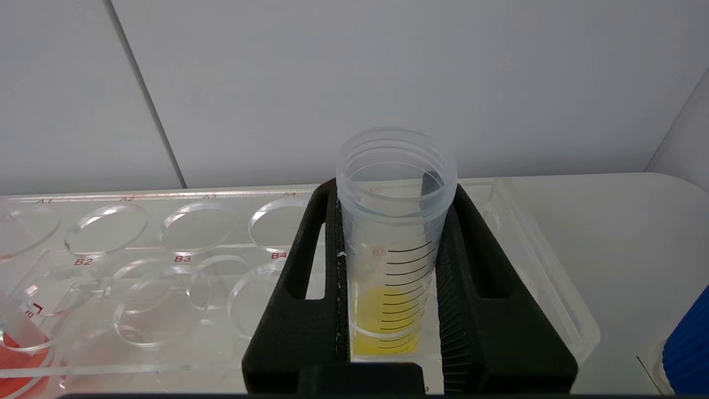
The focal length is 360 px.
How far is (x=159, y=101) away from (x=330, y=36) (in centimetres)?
12.7

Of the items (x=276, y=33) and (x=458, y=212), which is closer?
(x=458, y=212)

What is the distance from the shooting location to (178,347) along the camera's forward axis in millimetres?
169

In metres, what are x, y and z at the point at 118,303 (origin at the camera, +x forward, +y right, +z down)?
(0.177, -0.118, 0.049)

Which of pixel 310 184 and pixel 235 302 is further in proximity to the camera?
pixel 310 184

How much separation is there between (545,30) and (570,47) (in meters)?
0.024

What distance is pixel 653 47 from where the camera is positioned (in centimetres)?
24.6

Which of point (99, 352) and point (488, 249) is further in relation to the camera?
point (99, 352)

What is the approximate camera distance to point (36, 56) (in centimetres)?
22.6

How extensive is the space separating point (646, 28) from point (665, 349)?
203 mm

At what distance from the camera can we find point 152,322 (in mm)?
175

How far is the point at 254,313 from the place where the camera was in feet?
0.604

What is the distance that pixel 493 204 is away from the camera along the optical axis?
264 millimetres

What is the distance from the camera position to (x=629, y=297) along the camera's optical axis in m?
0.200

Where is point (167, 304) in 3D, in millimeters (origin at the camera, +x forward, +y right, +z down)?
(180, -96, 50)

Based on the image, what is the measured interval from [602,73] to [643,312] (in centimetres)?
16.5

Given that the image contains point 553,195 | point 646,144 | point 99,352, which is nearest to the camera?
point 99,352

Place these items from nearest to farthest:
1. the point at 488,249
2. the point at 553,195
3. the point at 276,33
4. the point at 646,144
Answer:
the point at 488,249
the point at 276,33
the point at 553,195
the point at 646,144

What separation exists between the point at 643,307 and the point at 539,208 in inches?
3.40

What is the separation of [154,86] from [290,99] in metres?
0.091

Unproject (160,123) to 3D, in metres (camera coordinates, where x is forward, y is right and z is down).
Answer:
(0.261, -0.144, -0.059)

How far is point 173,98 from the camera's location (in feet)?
0.816

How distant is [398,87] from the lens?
0.253 meters
